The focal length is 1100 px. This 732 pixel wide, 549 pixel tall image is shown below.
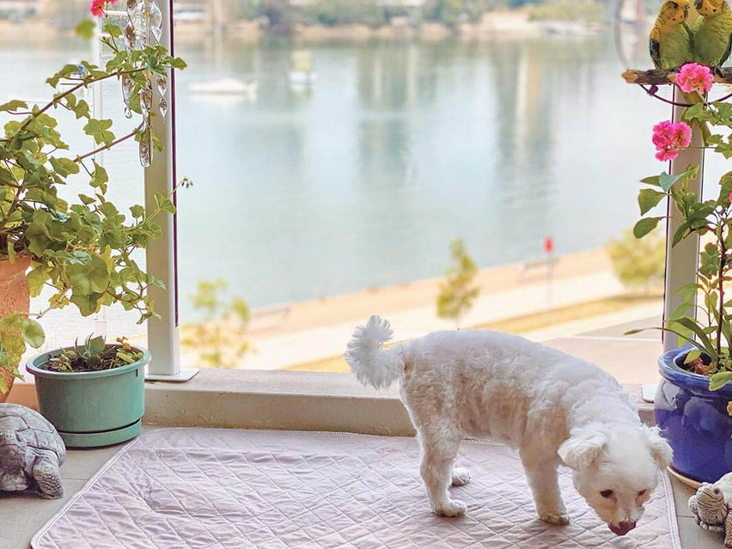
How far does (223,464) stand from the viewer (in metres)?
2.80

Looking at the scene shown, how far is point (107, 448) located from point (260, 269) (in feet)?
41.4

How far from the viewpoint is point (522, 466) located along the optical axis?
8.43ft

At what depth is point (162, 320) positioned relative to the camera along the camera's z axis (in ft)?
10.3

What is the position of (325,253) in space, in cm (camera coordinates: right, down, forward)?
(-59, -31, 1589)

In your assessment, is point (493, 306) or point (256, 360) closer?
point (256, 360)

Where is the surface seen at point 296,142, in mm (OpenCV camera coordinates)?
(-1038, -1983, 16530)

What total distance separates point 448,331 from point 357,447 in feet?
1.82

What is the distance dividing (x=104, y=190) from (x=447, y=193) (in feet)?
45.9

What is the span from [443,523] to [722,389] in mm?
689

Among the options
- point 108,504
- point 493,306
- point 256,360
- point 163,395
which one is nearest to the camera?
point 108,504

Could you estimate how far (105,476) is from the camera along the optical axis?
269 centimetres

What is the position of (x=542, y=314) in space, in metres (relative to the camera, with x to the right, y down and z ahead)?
(2.30, 0.52, 14.39)

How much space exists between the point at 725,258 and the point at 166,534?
55.4 inches

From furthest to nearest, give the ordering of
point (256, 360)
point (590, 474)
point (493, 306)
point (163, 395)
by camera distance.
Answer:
point (493, 306)
point (256, 360)
point (163, 395)
point (590, 474)

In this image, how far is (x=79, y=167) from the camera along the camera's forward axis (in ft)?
9.37

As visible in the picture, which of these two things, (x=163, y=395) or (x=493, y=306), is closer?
(x=163, y=395)

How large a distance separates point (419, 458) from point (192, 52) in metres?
14.4

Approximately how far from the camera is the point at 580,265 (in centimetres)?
1570

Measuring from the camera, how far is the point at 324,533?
239cm

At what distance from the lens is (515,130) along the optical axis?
16.8 metres

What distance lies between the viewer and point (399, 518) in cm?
246

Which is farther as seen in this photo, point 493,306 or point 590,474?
point 493,306
